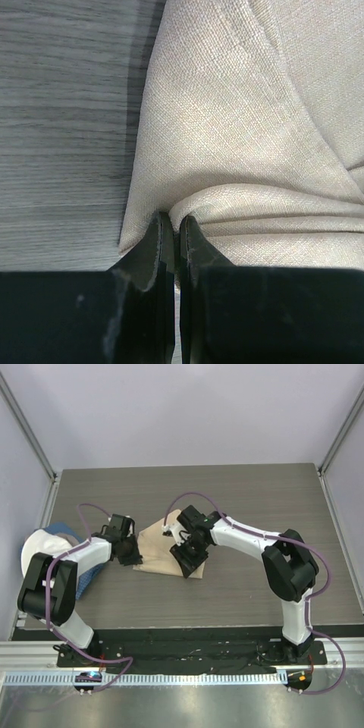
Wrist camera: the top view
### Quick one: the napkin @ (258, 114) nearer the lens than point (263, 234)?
Yes

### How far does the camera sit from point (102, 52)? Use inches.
4.5 inches

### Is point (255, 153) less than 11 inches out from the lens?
Yes

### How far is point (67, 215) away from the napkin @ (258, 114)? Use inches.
4.0 inches

